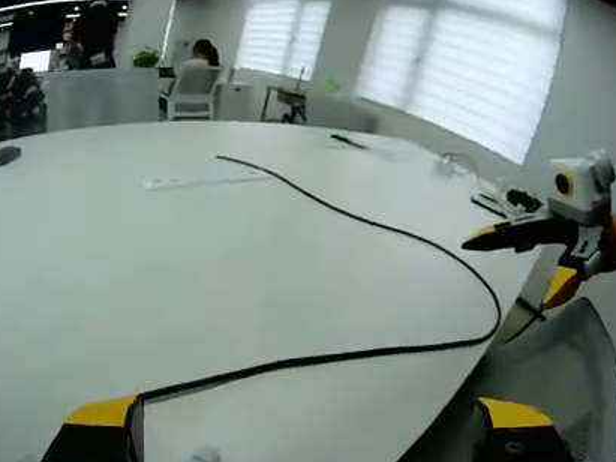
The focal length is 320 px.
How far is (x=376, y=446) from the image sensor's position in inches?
9.13

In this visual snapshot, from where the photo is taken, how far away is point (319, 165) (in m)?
0.94

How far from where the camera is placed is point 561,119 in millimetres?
1701

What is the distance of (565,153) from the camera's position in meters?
1.73

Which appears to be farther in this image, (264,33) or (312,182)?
(264,33)

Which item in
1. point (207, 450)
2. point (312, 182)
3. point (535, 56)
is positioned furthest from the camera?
point (535, 56)

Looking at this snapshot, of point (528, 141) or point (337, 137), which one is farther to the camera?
point (528, 141)

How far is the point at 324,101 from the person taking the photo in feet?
5.85

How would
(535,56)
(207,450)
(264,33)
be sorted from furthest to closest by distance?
(264,33) → (535,56) → (207,450)

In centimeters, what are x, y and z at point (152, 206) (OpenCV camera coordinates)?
(-26.9, -4.8, 50.3)

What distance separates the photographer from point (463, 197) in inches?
45.57

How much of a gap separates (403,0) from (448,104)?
122.7 centimetres

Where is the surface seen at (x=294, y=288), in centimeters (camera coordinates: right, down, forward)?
(-1.8, 7.5, 40.7)

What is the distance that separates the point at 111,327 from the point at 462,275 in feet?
1.91

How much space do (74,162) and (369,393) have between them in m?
0.77

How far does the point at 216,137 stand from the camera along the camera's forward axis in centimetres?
98.1

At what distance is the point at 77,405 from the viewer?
18.4cm

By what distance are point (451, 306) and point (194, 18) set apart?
296.53 inches

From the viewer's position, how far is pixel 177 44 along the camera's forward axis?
17.369ft

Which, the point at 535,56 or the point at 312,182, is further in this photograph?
the point at 535,56

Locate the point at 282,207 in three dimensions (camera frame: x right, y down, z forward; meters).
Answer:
(-0.049, -0.046, 0.616)

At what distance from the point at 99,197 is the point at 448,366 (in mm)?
620

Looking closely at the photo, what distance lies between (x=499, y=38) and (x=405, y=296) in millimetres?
2673
